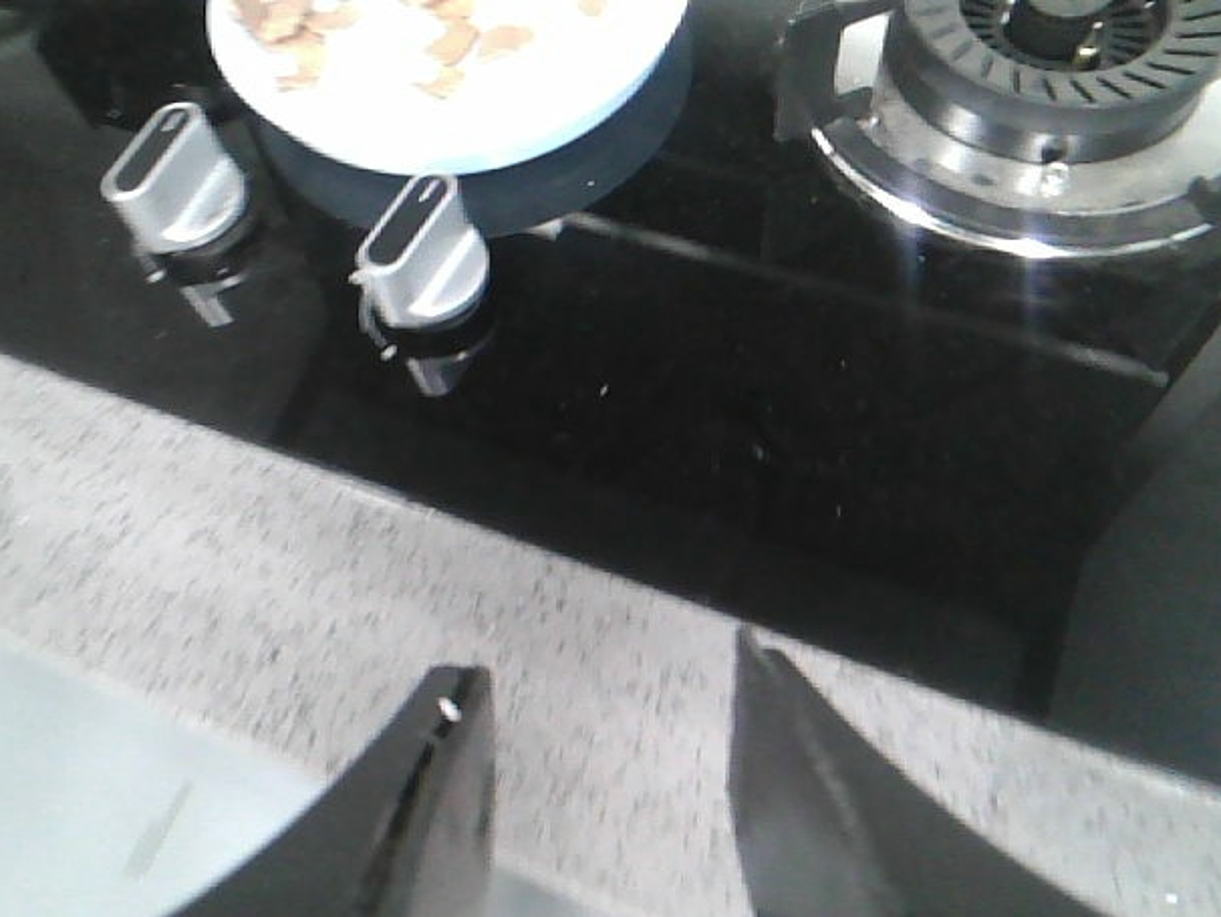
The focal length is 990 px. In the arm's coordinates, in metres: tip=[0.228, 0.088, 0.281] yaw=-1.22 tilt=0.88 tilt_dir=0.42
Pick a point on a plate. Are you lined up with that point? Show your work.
Plate: at (534, 99)
Going straight down, the gripper lands at: (666, 894)
Offset right in the picture ≈ -0.035 m
Offset up in the picture ≈ 0.269 m
Picture right, in the arm's axes = (cos(yaw), sin(yaw)) = (cos(-1.22), sin(-1.22)) = (0.344, -0.939)
Picture up, in the arm's axes = (-sin(yaw), cos(yaw)) = (0.939, 0.344)
Move = offset right · picture right + offset up · picture up = -0.035 · (0.344, -0.939) + 0.269 · (0.939, 0.344) = (0.241, 0.125) m
Goal = tip + move = (0.228, 0.088) + (0.241, 0.125) = (0.469, 0.213) m
Length of the move = √(0.241² + 0.125²) = 0.271 m
Lined up (within 0.02 m)? 0.271 ≥ 0.02, so no
